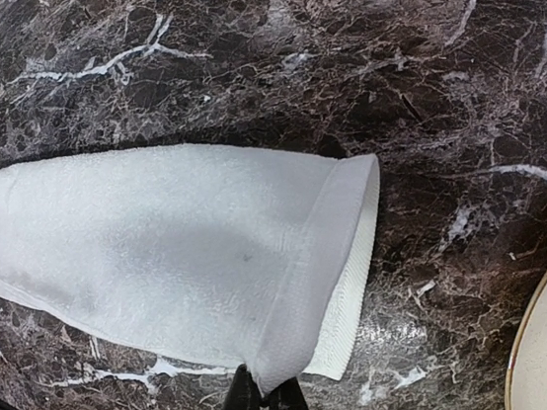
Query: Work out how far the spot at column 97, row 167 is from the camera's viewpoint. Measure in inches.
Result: The depth is 8 in.
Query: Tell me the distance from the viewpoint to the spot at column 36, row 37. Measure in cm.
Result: I'd say 23 cm.
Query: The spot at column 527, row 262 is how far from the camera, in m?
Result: Close to 0.15 m.
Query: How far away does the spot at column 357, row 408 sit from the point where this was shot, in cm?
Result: It's roughly 18 cm from the lens.
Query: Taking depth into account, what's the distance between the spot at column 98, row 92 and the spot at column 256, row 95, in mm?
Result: Approximately 121 mm.
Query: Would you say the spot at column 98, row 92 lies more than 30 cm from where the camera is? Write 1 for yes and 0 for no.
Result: 0
